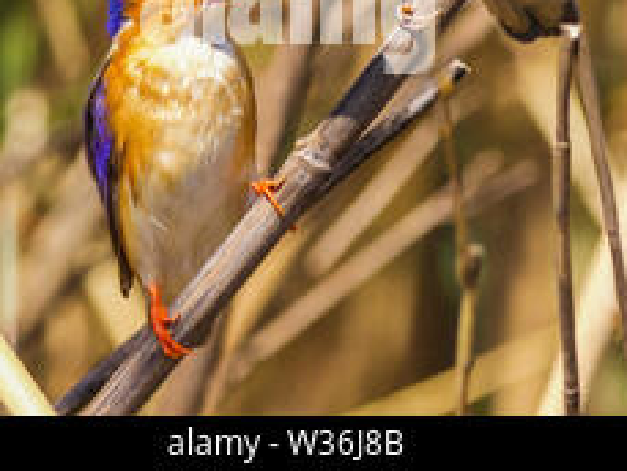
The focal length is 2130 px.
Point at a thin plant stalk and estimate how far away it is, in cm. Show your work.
Location: (565, 220)
Endpoints: (562, 28), (568, 414)
Size in the image = sqrt((568 - 562)^2 + (414 - 28)^2) = 386 px
True size ≈ 8.2 cm
Distance = focal length * true size / size in the image = 2130 * 8.2 / 386 = 45.2 cm
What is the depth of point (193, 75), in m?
0.527
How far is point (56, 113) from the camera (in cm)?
67.0
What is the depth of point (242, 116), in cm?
52.4
